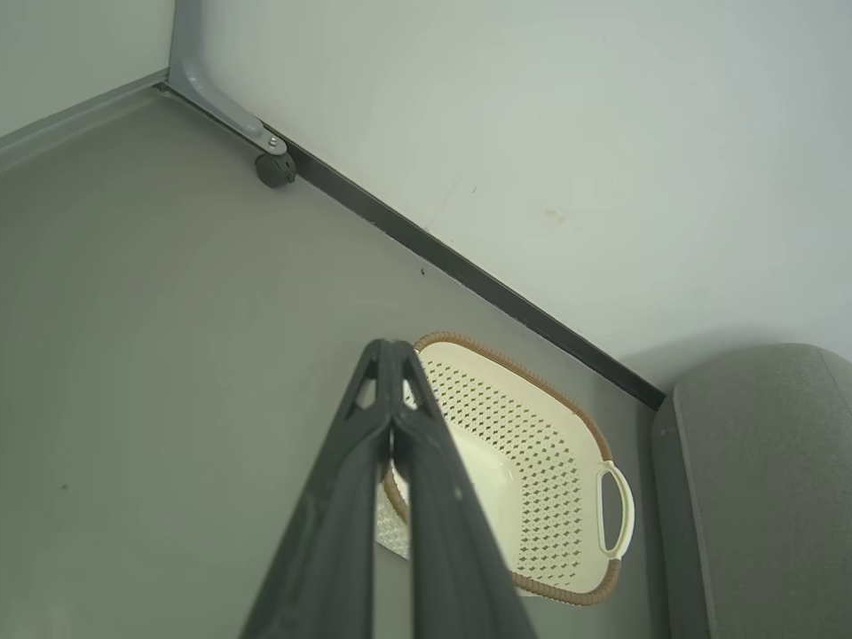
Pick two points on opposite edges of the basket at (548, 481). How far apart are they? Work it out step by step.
Real size: about 28.4 cm
Opposite edges: (494, 351), (599, 602)
Size in the image = sqrt((599 - 494)^2 + (602 - 351)^2) = 272 px
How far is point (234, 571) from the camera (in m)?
0.422
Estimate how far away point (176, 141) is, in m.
0.684
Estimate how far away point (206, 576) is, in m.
0.408
